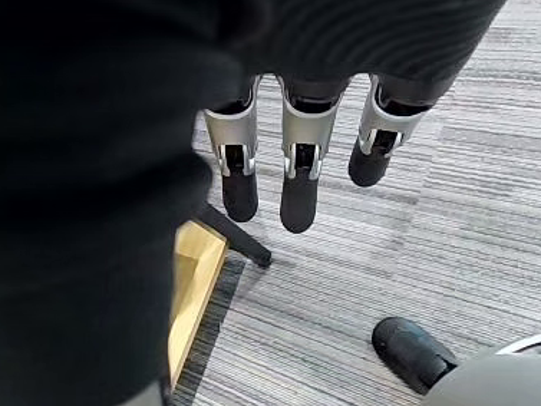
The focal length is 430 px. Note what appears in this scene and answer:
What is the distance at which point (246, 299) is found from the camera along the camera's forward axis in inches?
25.64

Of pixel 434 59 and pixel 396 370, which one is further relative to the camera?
pixel 396 370

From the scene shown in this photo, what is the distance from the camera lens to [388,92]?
10.6 centimetres

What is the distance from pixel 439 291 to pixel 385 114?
0.49 metres

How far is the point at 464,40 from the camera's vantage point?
7.4 centimetres

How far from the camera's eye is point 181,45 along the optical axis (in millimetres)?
48

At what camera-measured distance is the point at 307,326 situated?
1.969 ft

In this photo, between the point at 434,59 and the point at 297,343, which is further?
the point at 297,343

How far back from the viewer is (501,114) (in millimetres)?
612

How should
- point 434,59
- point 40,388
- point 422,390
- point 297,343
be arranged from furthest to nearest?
point 297,343, point 422,390, point 434,59, point 40,388

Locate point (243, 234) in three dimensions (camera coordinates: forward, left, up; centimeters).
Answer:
(58.0, 3.7, -4.4)

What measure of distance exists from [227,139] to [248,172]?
18 millimetres

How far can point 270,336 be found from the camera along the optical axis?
24.22 inches

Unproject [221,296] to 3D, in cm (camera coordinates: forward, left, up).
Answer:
(66.8, 7.7, -14.8)

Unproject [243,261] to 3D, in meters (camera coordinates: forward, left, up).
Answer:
(0.675, 0.043, -0.094)

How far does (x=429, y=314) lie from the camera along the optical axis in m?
0.55

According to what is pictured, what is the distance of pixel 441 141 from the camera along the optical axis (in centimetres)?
63.0

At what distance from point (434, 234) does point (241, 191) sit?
49.2 cm

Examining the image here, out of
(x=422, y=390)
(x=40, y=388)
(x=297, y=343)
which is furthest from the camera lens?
(x=297, y=343)

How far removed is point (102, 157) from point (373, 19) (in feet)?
0.14

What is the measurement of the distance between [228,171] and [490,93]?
0.60 meters

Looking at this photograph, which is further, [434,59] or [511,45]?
[511,45]

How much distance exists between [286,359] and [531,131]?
1.492 ft
